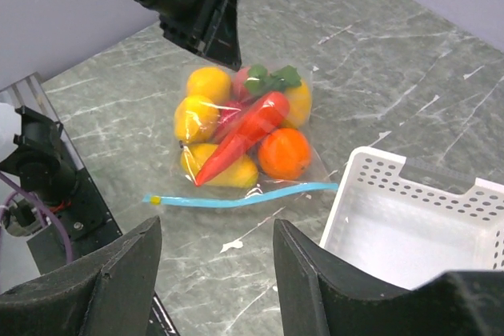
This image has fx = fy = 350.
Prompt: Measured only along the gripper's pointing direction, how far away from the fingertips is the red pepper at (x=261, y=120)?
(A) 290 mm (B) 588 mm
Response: A

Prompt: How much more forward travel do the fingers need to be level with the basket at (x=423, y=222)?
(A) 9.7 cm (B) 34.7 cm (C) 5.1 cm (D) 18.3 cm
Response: D

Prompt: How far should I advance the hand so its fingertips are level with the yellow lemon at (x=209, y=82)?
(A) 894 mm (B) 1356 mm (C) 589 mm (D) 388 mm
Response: D

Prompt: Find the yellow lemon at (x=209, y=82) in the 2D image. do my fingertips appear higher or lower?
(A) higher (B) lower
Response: B

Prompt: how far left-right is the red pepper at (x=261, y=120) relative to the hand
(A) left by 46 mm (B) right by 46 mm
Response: B

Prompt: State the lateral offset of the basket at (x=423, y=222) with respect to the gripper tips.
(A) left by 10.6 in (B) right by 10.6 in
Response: B

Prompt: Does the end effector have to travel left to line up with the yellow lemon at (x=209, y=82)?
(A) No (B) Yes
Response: B

